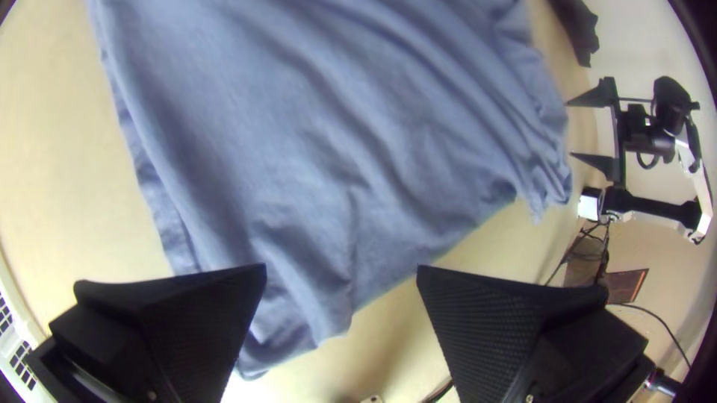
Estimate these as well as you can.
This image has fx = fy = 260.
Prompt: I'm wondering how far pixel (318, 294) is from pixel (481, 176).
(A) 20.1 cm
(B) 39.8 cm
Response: (A)

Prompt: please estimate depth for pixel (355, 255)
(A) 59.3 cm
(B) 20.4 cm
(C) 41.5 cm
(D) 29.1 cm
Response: (B)

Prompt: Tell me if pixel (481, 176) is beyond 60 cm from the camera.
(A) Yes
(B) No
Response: (B)

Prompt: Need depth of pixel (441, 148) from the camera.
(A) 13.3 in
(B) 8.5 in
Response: (B)

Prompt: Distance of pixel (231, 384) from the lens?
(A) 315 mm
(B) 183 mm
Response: (B)

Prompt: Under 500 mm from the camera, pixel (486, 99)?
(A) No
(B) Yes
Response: (B)

